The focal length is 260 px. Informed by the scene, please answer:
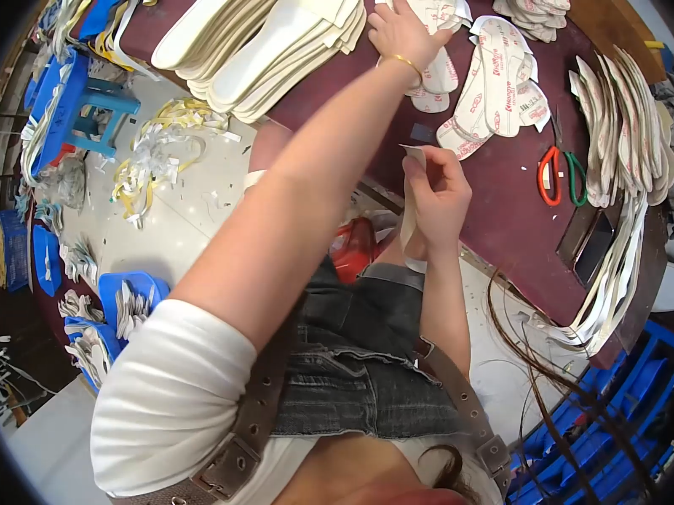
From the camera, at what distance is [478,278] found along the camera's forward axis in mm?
1069

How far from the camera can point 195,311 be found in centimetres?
11.5

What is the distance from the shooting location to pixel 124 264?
1.12 meters

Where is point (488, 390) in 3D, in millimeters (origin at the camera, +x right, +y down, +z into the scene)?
(865, 811, 1154)

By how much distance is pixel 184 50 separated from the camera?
0.603 feet

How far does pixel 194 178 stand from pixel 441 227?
1142 mm

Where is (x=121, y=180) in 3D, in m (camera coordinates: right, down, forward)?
(-1.161, -0.372, 0.983)

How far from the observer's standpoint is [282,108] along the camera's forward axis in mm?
333

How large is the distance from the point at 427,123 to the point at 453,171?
13.1cm

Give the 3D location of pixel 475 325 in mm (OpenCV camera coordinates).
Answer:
(671, 361, 1096)

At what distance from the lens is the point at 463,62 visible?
11.15 inches

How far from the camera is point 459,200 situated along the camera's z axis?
24.7 centimetres

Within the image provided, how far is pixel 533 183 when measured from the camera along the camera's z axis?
31.9 cm

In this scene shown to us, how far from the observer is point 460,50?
0.28m

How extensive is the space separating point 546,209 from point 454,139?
0.675 ft

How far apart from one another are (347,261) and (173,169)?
102.1 cm
